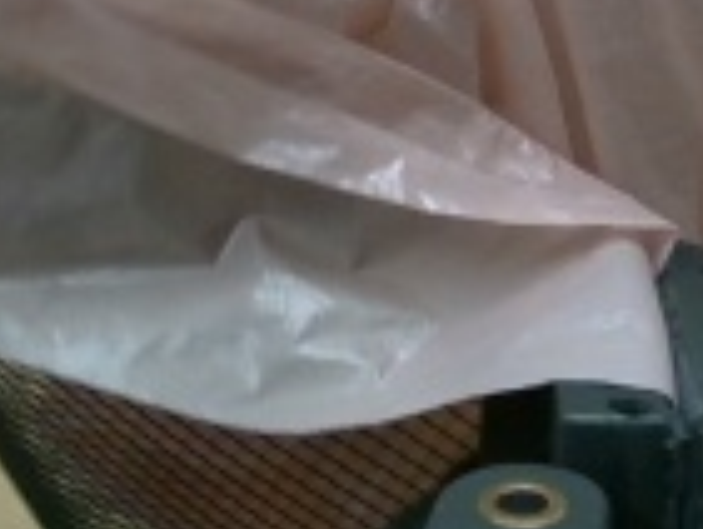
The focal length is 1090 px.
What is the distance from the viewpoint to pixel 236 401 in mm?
105

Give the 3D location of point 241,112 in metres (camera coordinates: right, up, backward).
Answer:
(-0.010, 0.015, -0.108)

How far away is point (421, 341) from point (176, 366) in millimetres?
23

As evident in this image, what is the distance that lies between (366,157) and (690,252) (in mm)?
38

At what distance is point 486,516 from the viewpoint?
0.070 metres

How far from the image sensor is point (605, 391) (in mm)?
85

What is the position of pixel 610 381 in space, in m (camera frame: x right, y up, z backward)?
(0.021, -0.010, -0.087)

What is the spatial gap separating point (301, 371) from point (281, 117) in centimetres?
2.5

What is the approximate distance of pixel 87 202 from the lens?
0.119 meters

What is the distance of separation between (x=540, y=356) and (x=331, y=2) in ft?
0.164

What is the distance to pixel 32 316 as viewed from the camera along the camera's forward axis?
11.9 cm

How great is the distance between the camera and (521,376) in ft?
0.296

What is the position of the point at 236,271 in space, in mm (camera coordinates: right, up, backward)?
(-11, -1, -112)

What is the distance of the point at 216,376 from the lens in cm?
10.6

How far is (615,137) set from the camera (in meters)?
0.140

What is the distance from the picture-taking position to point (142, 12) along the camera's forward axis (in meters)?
0.103
